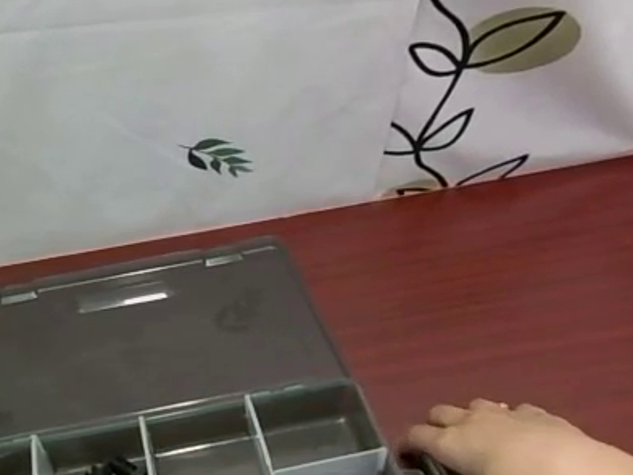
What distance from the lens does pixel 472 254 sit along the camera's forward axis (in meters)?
0.702

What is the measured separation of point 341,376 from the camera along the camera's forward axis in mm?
538

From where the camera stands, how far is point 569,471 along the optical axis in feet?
1.269

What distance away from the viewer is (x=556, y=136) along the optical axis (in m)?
0.735

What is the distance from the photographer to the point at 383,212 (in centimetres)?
75.1

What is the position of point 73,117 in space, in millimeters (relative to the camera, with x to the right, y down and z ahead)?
(-192, -106, 566)

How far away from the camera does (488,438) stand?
42.4 cm

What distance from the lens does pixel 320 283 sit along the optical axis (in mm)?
675

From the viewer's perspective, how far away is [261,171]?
0.667 metres

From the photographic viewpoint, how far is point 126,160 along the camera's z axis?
61.4cm
